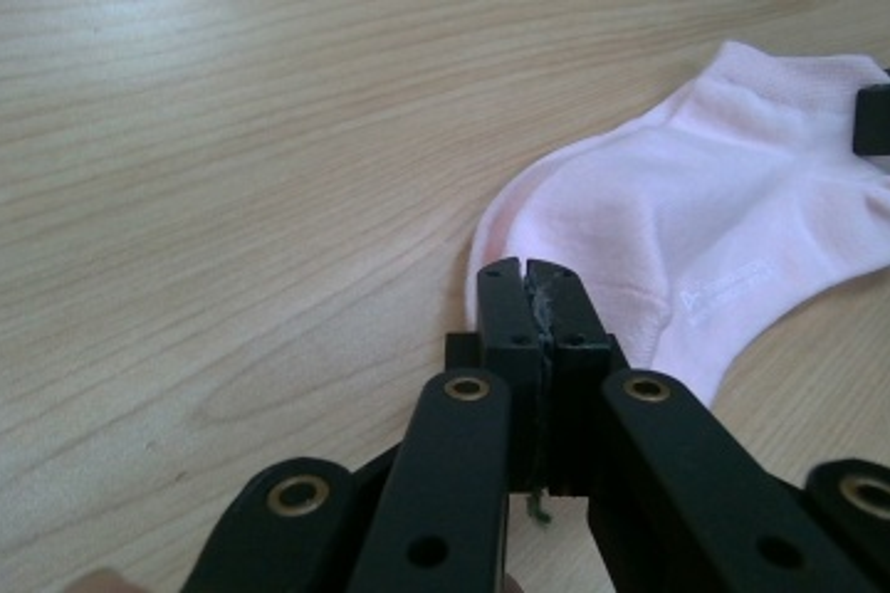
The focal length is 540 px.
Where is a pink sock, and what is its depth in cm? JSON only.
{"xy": [710, 211], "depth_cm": 15.8}
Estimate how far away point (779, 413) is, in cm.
15.0
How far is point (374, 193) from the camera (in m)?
0.137
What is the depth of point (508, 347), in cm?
8.2
